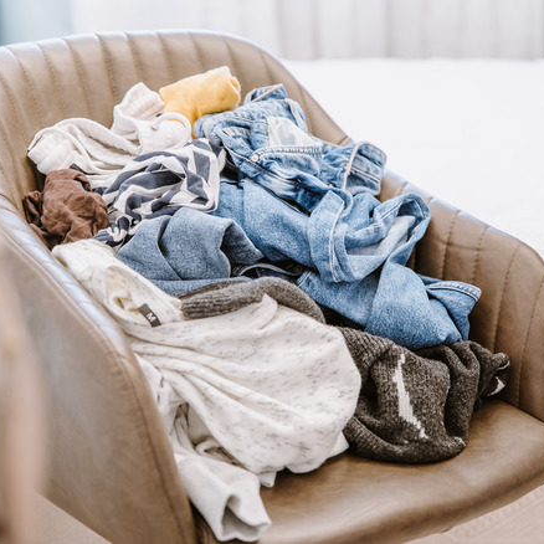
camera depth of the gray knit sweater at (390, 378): 1.39m
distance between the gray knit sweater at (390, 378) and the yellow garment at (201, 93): 0.50m
